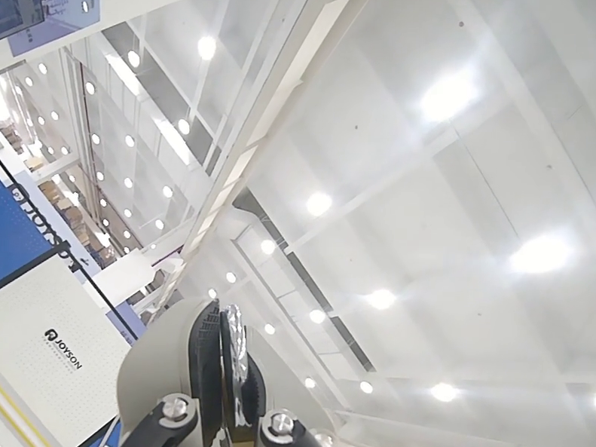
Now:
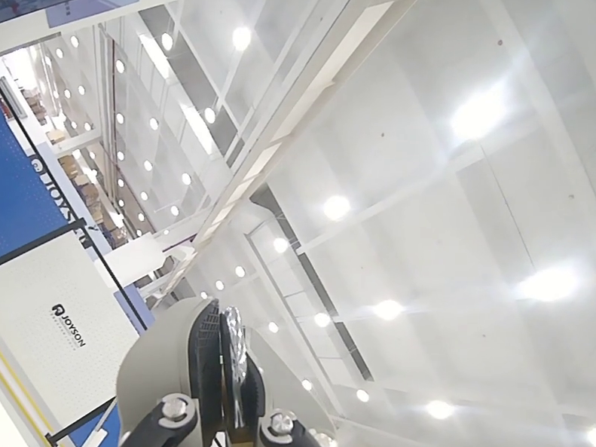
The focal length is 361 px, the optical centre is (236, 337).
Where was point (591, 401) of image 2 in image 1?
[593, 367]
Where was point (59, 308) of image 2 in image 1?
[51, 333]
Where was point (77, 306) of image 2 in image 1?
[70, 329]
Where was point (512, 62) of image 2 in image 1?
[476, 43]
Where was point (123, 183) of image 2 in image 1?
[105, 203]
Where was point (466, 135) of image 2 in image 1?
[436, 117]
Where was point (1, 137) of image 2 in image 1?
out of view
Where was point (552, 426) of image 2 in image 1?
[558, 396]
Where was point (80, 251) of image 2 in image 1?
[68, 274]
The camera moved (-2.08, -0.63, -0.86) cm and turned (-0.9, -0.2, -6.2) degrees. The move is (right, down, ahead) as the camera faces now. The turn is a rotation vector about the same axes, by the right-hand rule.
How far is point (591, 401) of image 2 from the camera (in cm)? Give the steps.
In image 1: (593, 367)
Lens distortion: too large to triangulate
Depth ≈ 332.5 cm
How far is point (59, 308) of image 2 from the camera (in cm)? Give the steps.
In image 1: (51, 333)
Lens distortion: small
Without the rotation = (51, 333) rotated by (0.9, 0.2, 6.2) degrees = (54, 307)
Disparity in x = 54 − 59 = -5 px, too small to triangulate
Depth ≈ 224.0 cm
